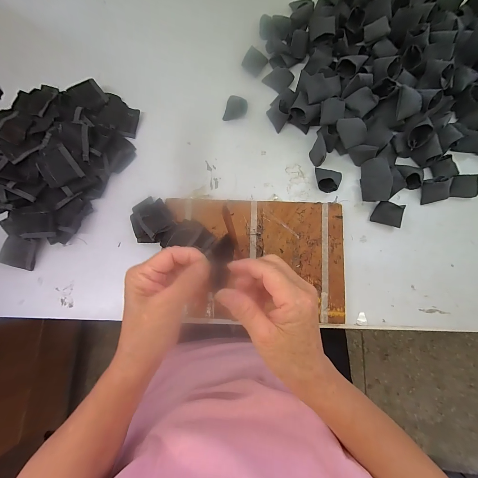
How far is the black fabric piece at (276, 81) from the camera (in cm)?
41.0
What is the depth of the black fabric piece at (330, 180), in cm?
36.7
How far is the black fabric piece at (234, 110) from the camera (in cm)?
39.5
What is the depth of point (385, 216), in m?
0.35
